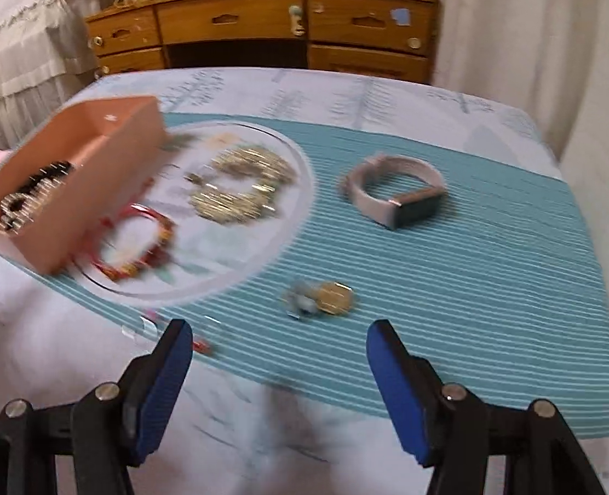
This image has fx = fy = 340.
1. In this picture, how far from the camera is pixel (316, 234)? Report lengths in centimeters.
Maybe 21.0 centimeters.
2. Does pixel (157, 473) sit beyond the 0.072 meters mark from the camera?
yes
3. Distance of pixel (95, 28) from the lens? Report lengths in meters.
Approximately 0.846 meters.
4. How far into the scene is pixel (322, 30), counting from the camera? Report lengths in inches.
30.7 inches, roughly.
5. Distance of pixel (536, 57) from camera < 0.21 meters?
no
